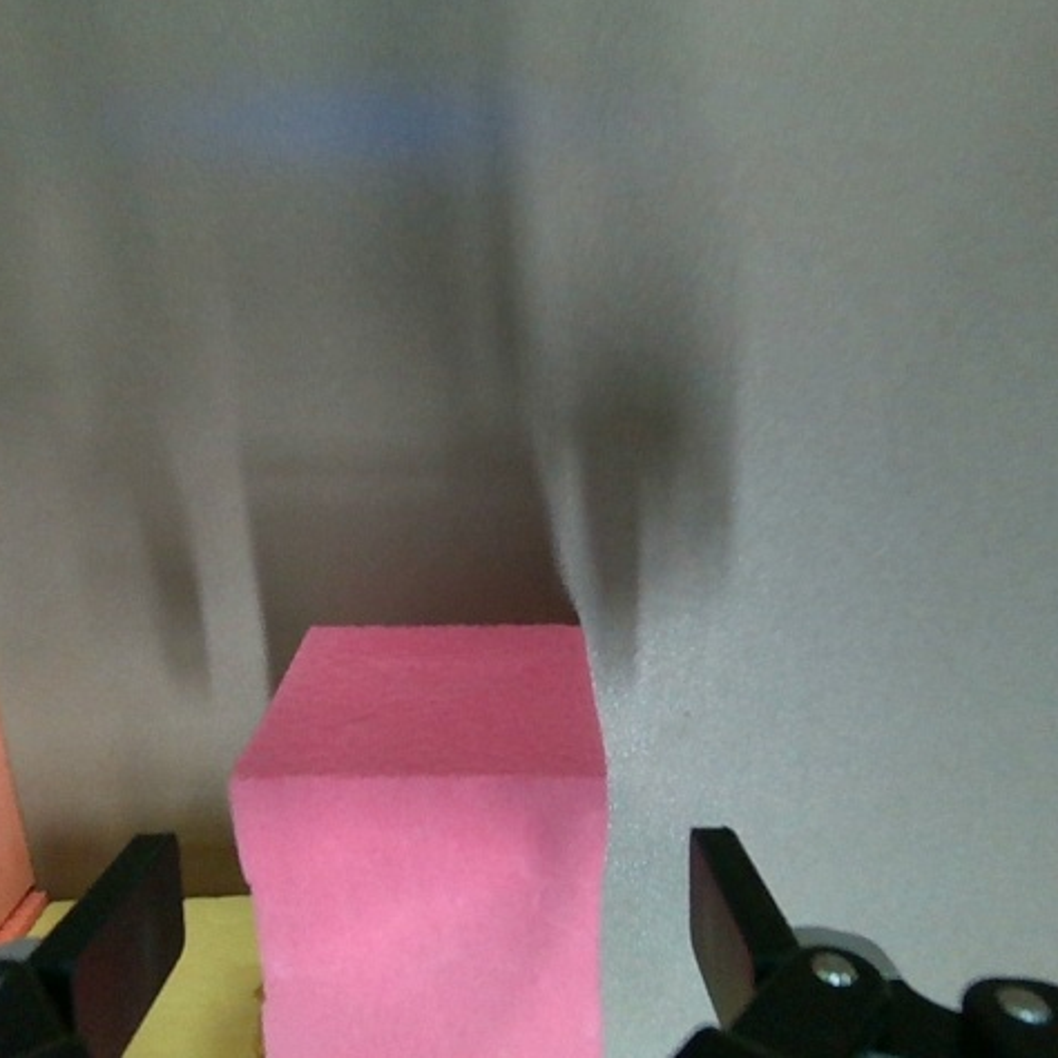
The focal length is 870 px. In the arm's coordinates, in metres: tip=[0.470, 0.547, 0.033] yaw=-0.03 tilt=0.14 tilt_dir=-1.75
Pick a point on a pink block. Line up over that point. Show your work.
Pink block: at (427, 847)
Going straight down, the gripper lands at: (437, 840)
Gap right in the picture: about 0.001 m
Gap up in the picture: about 0.019 m
Picture right, in the arm's axes = (cos(yaw), sin(yaw)) = (cos(-0.03), sin(-0.03)) = (1.000, -0.030)
Picture up, in the arm's axes = (-sin(yaw), cos(yaw)) = (0.030, 1.000)
Move = gap right * picture right + gap up * picture up = 0.001 * (1.000, -0.030) + 0.019 * (0.030, 1.000) = (0.002, 0.019) m
Goal = tip + move = (0.470, 0.547) + (0.002, 0.019) = (0.472, 0.566) m
Distance to move = sqrt(0.002^2 + 0.019^2) = 0.019 m
Lined up to begin with (within 0.02 m)? 0.019 < 0.02, so yes
